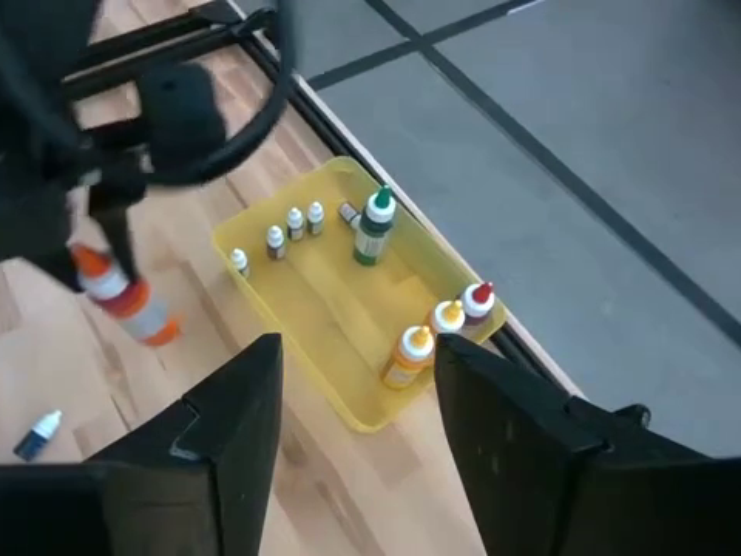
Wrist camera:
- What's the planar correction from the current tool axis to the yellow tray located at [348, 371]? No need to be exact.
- Move the gripper 1 inch right and 9 inches down.
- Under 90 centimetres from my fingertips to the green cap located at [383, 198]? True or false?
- True.
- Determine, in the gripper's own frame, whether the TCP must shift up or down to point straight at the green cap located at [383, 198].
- In the gripper frame, pointing straight at the green cap located at [383, 198] requires the gripper to move down.
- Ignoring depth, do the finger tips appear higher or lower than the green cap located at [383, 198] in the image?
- The finger tips are lower in the image.
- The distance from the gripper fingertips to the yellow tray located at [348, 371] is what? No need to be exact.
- 16 inches, roughly.
